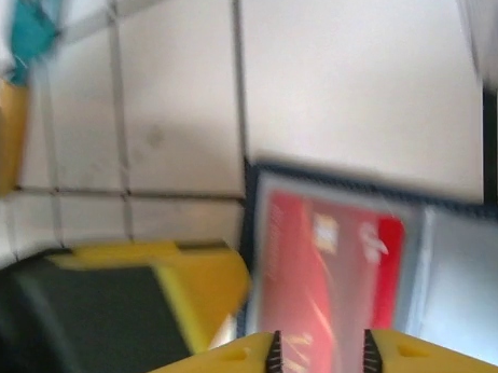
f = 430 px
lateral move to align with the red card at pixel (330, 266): 0.4 cm to the right
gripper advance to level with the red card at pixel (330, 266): 5.2 cm
